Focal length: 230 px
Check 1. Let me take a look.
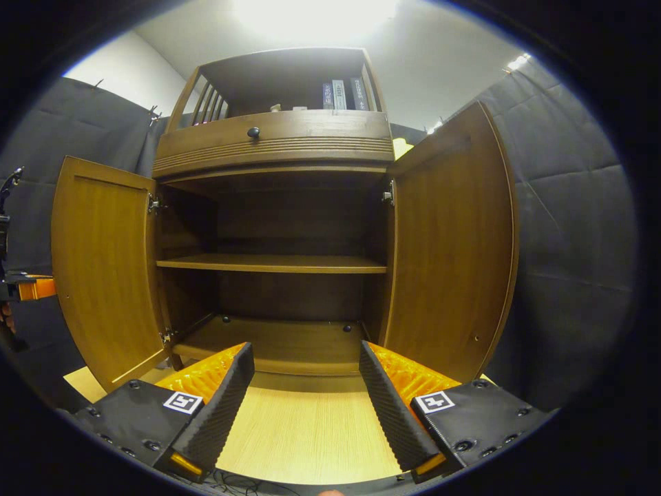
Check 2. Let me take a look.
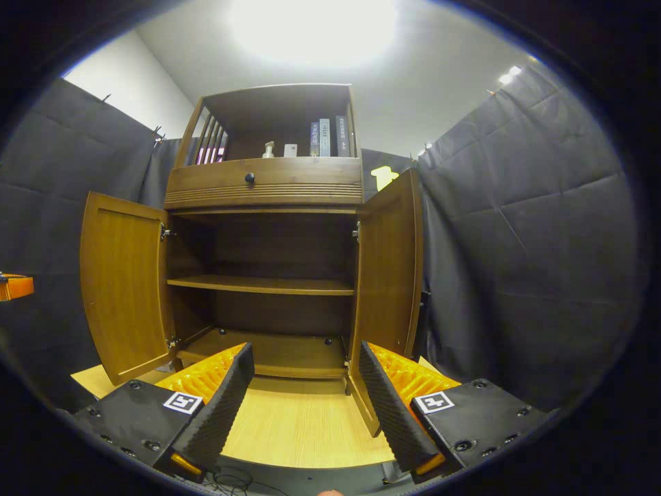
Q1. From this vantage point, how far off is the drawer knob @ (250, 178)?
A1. About 18.3 in from the camera.

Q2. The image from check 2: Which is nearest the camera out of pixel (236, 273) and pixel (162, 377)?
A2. I'd say pixel (162, 377).

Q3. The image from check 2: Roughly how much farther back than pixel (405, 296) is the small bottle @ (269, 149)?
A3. My estimate is 18.0 in.

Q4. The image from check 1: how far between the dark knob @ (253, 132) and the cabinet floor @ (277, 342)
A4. Estimated: 23.2 in.

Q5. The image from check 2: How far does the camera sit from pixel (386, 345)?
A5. Roughly 11.9 in.

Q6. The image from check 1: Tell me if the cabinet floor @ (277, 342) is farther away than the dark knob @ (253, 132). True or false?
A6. true

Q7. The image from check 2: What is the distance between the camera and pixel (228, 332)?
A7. It's roughly 29.3 in from the lens.

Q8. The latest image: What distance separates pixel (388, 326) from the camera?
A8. It's 12.1 in away.

